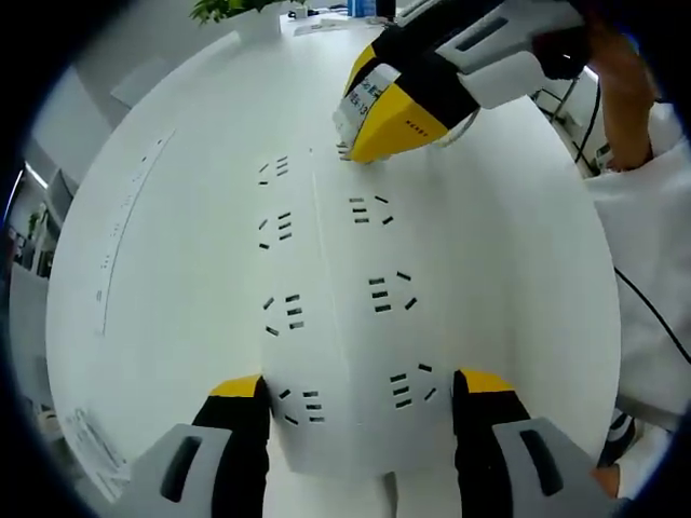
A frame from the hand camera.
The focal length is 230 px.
[request] what depth is the white desk at x=162, y=324 at
[reply] 127mm
[request] Estimate depth: the white power strip at x=335, y=313.
[reply] 95mm
[request] camera distance: the spot at pixel x=270, y=121 less than the spot at pixel x=324, y=356? True or false?
[reply] False
[request] How far is the white charger at x=360, y=101 from where the picture was taken?
[reply] 94mm
[request] Compared with the spot at pixel x=321, y=273, is the spot at pixel x=208, y=287 farther from the camera? True or false?
[reply] True
[request] Depth estimate for the spot at pixel x=213, y=357, please.
[reply] 120mm
